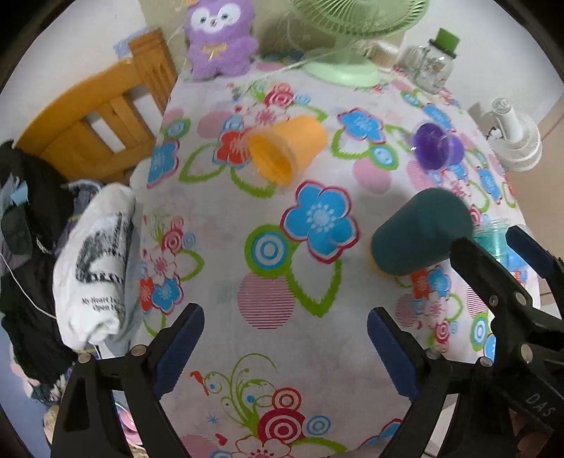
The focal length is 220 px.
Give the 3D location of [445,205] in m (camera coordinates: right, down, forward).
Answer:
(0.113, -0.028, 0.119)

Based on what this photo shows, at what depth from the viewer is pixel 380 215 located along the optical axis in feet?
0.785

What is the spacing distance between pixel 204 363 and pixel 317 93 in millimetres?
426

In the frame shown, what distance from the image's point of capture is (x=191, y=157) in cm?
26.3

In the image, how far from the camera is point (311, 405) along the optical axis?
0.179 metres

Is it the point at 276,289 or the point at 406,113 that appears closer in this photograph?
the point at 276,289

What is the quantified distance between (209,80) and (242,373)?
19.44 inches

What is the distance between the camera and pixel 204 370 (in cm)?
18.9

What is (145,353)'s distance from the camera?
2.60 inches

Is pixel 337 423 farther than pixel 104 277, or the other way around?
pixel 104 277

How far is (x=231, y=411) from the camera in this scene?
0.176 metres

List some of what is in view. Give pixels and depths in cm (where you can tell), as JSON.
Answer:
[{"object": "orange cup", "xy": [286, 152], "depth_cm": 18.5}, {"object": "wooden chair", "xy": [95, 127]}]

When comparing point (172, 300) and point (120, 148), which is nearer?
point (172, 300)

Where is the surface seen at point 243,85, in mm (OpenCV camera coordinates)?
(-74, -293, 312)

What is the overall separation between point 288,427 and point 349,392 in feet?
0.253

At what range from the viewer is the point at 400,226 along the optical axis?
0.156 meters

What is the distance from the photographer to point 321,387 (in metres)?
0.186

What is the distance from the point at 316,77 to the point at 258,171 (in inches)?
10.30
